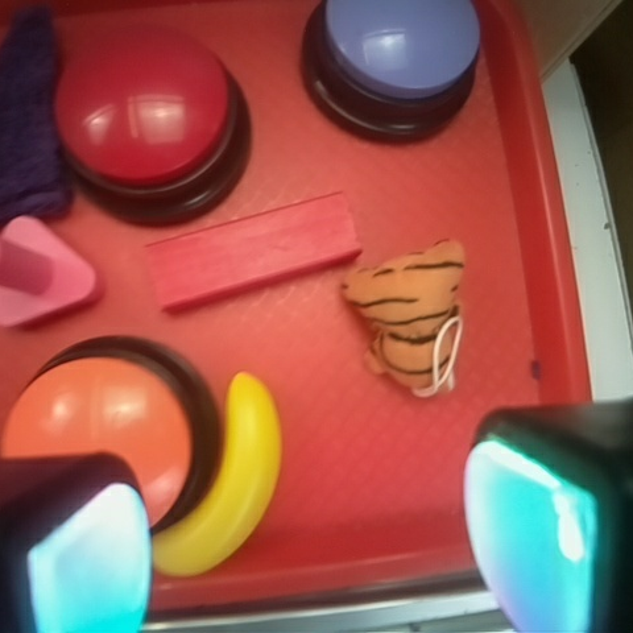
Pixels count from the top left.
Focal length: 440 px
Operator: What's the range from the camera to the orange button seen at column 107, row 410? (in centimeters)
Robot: 15.8 cm.
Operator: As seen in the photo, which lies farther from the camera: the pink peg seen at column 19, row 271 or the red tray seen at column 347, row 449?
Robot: The red tray.
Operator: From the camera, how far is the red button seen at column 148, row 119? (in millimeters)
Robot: 165 mm.
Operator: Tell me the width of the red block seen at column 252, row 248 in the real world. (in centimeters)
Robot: 2.9 cm.
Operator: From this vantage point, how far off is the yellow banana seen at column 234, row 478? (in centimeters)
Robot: 17.3 cm.
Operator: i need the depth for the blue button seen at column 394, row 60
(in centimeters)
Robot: 18.4 cm.
